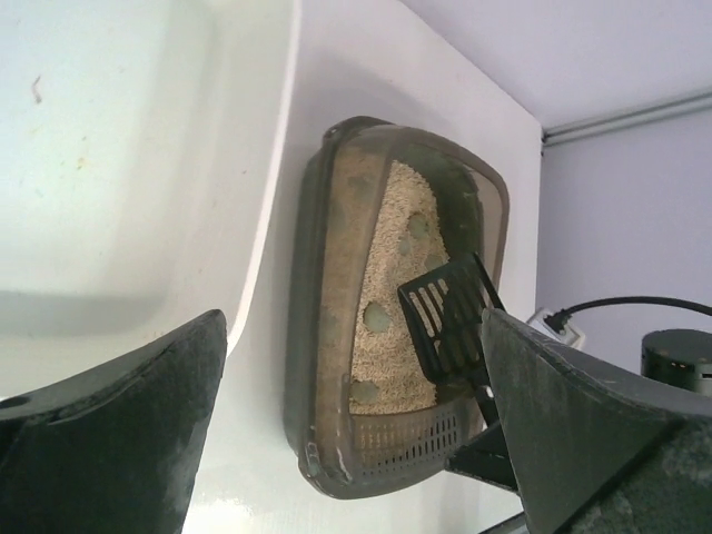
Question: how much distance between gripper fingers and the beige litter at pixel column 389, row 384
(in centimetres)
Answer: approx. 34.6 cm

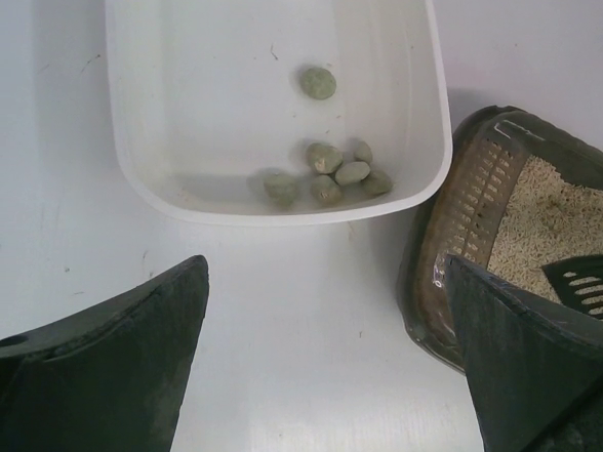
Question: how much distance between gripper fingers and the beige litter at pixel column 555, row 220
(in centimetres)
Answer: approx. 38.3 cm

